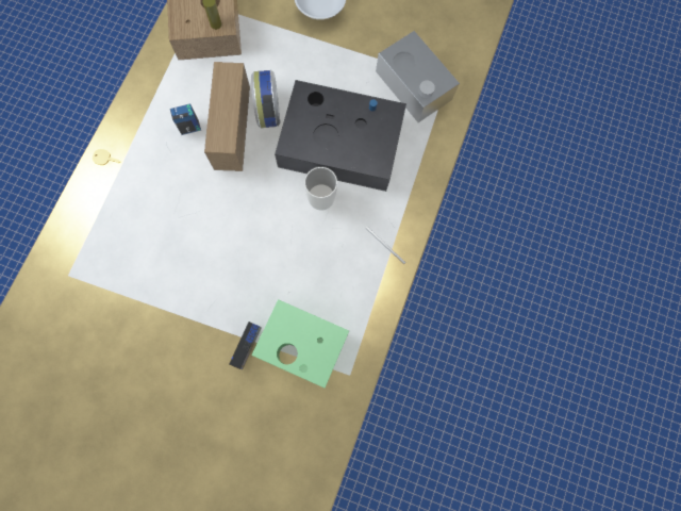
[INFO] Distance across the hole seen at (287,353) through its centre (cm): 3
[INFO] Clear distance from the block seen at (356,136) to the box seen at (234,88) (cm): 5
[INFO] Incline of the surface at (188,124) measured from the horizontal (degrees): 90
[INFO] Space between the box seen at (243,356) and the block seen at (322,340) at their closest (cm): 1
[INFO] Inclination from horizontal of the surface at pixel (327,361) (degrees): 0
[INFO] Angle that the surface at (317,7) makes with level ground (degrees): 1
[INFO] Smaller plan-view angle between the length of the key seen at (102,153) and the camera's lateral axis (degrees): 15
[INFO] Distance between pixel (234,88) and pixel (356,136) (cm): 20
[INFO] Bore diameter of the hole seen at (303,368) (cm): 1
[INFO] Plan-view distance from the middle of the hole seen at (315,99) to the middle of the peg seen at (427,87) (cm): 17
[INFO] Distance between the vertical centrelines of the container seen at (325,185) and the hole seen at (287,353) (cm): 25
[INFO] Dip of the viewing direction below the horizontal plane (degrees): 77
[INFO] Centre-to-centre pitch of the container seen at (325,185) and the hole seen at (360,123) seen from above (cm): 12
